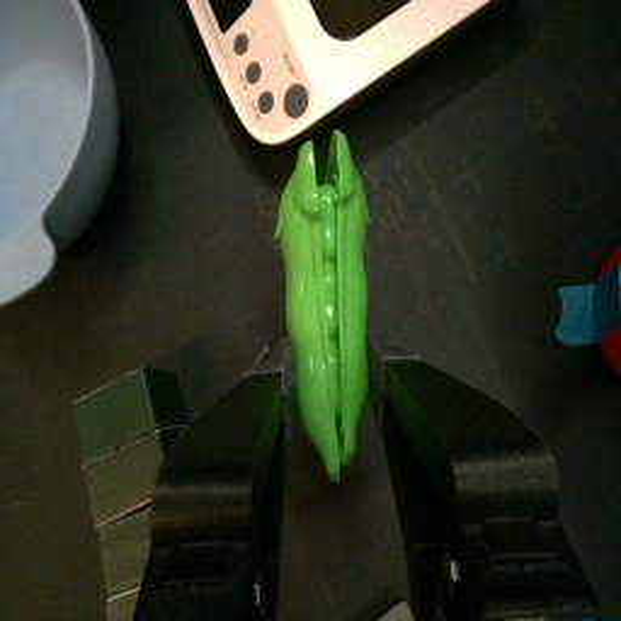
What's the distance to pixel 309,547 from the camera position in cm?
18.8 cm.
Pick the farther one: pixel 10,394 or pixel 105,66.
Pixel 10,394.
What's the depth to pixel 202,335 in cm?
20.1 cm.
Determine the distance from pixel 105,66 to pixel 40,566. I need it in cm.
19.2 cm.
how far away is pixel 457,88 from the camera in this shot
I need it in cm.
20.0 cm.
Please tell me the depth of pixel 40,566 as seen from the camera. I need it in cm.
19.6 cm.
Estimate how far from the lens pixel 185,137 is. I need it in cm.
21.5 cm.
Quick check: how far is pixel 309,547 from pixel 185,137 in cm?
17.8 cm.
